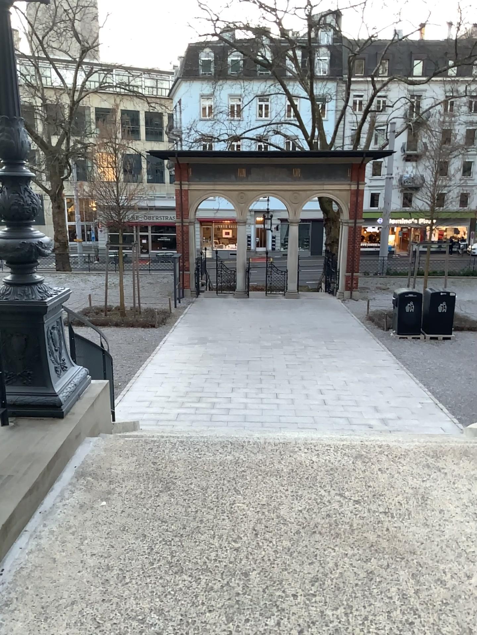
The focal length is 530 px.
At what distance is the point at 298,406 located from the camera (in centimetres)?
436

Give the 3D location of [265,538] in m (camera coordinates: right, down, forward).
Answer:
(0.13, 1.07, 2.46)

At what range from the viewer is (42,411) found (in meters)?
3.40

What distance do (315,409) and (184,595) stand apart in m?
2.35

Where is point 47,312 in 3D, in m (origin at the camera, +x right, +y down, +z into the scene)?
(-1.28, 0.01, 3.54)

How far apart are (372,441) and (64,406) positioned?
203cm

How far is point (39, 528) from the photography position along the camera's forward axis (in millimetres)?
2533

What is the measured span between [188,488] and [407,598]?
4.07 feet

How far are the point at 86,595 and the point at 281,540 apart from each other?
2.87 feet

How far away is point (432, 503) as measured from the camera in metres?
2.75

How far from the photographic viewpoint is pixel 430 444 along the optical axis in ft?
11.2

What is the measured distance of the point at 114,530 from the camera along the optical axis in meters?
2.52

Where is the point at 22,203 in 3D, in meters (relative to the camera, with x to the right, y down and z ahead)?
(-1.37, -0.68, 3.34)

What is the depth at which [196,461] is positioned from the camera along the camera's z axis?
10.5ft

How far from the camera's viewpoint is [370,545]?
2416 millimetres

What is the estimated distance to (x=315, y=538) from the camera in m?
2.46

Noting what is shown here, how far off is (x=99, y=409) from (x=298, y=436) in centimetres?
144

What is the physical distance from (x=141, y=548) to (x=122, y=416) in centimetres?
176
